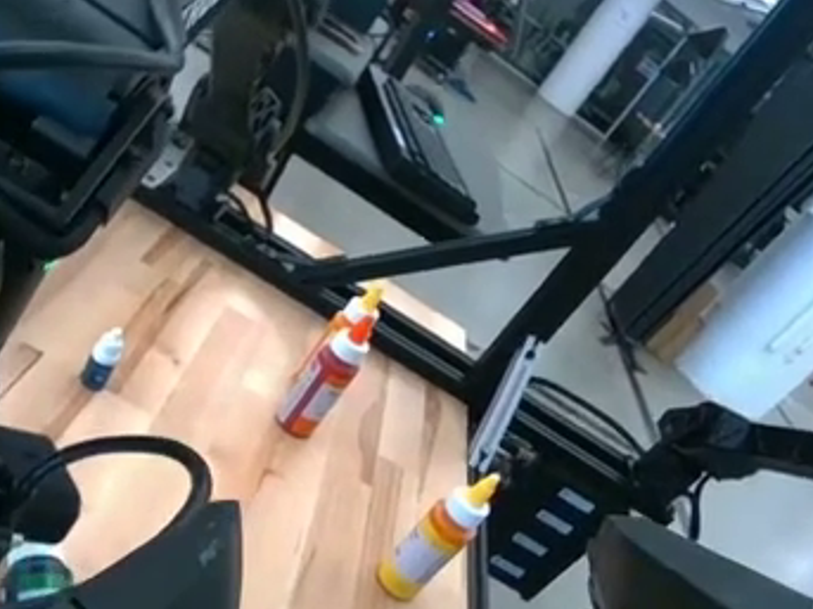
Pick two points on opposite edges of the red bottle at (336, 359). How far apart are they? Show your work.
Actual size ≈ 11.0 cm
Opposite edges: (287, 429), (367, 317)
Size in pixels = √((367 − 287)² + (429 − 317)²) = 138 px
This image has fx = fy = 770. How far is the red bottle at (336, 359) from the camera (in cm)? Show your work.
Depth = focal length × actual size / size in pixels = 770 × 11.0 / 138 = 61.4 cm
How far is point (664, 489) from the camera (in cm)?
85.4
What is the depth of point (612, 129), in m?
4.82
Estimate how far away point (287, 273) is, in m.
0.77
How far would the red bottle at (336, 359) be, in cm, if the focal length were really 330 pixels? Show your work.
Depth = focal length × actual size / size in pixels = 330 × 11.0 / 138 = 26.3 cm
